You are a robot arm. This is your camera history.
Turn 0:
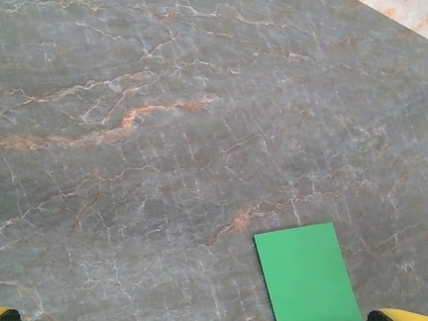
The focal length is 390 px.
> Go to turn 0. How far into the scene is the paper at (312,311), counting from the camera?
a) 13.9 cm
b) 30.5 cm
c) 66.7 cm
b) 30.5 cm
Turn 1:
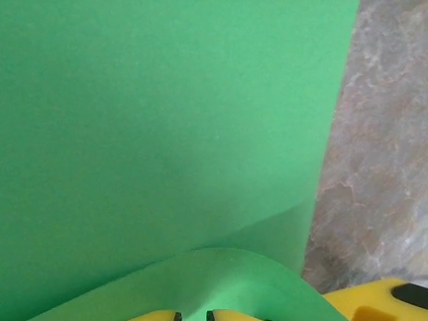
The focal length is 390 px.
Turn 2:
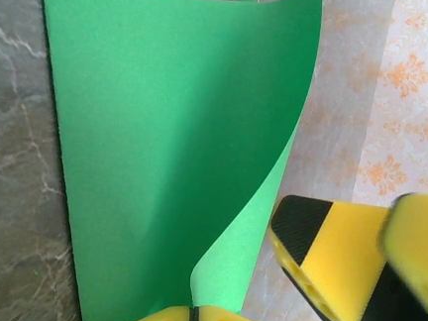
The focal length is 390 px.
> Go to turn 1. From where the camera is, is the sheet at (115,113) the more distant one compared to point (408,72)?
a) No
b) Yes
a) No
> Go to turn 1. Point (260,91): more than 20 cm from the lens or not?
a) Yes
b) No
b) No
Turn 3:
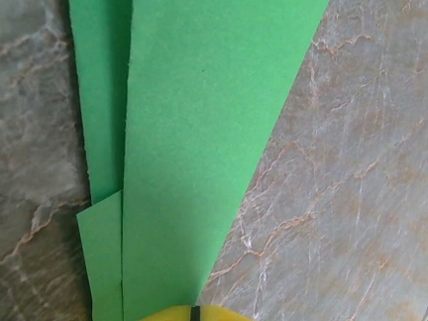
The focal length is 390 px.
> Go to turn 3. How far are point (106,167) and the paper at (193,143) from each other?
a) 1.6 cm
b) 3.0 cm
a) 1.6 cm
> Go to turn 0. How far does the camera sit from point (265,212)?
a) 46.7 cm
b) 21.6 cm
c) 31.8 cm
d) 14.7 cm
c) 31.8 cm
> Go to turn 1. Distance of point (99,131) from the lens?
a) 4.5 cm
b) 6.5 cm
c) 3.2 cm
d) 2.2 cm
b) 6.5 cm
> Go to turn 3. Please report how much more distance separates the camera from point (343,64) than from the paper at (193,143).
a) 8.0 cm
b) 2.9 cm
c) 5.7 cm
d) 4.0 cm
c) 5.7 cm
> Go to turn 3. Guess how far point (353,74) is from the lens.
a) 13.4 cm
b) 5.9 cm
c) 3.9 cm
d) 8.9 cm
a) 13.4 cm
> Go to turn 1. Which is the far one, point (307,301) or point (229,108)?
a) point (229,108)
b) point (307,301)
b) point (307,301)
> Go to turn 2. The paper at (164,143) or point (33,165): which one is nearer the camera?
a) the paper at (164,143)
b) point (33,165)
b) point (33,165)
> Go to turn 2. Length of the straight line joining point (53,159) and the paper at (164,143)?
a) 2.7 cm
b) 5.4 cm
a) 2.7 cm
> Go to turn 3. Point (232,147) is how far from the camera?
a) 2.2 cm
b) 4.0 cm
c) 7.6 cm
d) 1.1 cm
c) 7.6 cm
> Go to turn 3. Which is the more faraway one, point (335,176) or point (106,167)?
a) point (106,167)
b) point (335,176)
b) point (335,176)
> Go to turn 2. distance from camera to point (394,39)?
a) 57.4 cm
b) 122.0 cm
a) 57.4 cm
